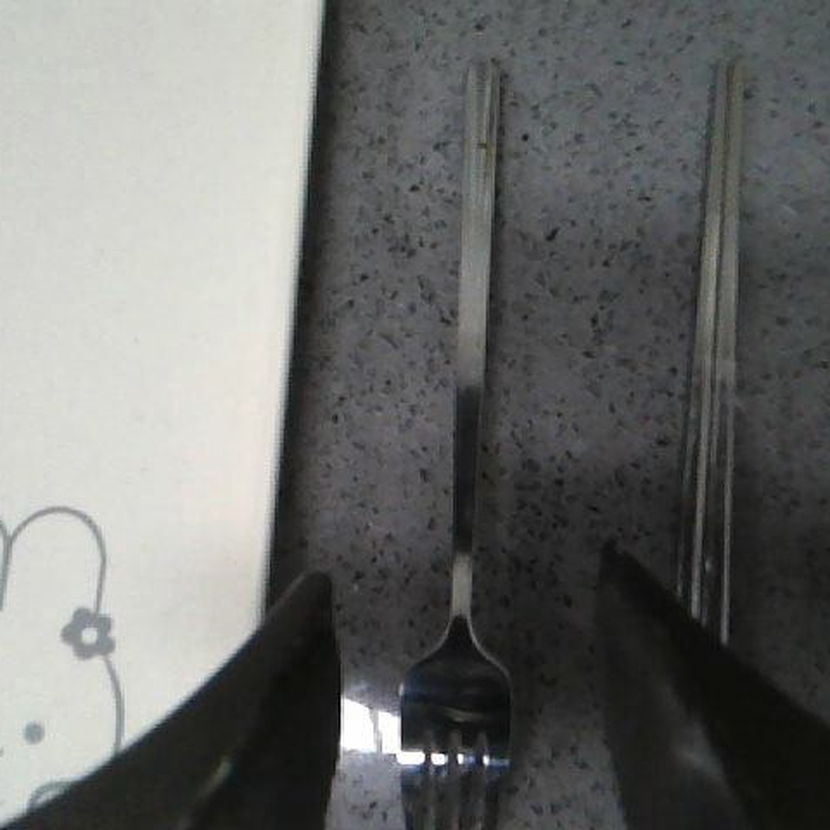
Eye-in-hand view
jaw tip to the fork at (455, 692) distance: 7 cm
